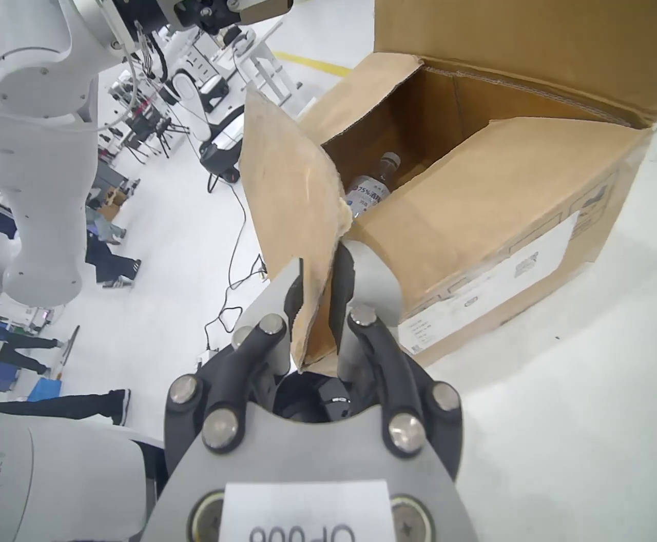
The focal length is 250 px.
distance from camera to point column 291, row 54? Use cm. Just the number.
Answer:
315.2
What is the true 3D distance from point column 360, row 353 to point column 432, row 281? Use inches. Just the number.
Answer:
3.1
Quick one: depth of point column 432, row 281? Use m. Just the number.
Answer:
0.135
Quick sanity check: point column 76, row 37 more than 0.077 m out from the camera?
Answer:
yes
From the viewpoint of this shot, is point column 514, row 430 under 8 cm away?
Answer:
no
